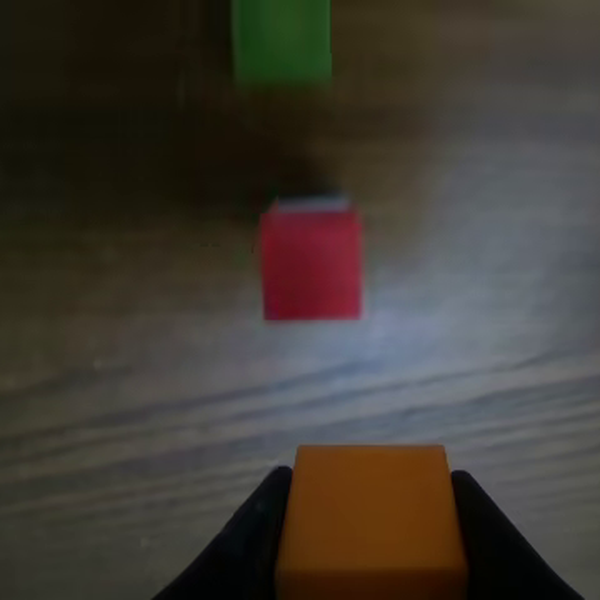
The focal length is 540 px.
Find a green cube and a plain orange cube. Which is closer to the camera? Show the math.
Green cube: at (282, 39), depth ~ 14.3 cm
Plain orange cube: at (367, 525), depth ~ 8.0 cm
Comparison: 8.0 < 14.3
Answer: plain orange cube
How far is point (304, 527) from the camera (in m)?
0.080
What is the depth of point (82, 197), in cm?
17.6
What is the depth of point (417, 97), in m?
0.176
